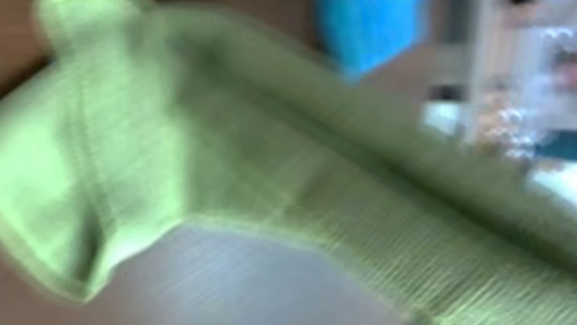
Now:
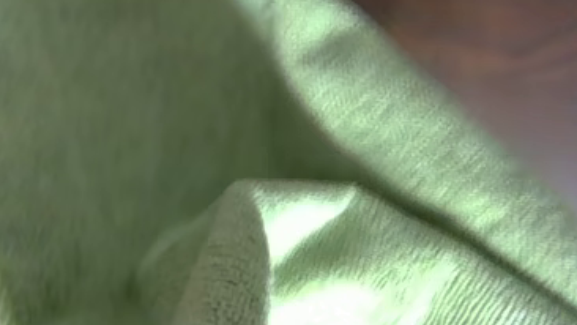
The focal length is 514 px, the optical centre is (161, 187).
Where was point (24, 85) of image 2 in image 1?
out of view
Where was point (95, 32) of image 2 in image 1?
out of view
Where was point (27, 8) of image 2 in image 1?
out of view
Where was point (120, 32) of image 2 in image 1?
out of view
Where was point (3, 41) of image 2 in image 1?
out of view
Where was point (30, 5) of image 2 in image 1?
out of view
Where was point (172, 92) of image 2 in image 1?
out of view
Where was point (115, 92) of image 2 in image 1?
out of view
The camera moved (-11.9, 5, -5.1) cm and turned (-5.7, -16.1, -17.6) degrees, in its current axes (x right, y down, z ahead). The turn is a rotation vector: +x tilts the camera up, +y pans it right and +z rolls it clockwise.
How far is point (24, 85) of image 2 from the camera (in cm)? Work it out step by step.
Match in image 1: out of view, so can't triangulate
Estimated depth ≈ 19.3 cm
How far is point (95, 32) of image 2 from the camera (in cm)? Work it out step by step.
Match in image 1: out of view, so can't triangulate
Estimated depth ≈ 20.4 cm
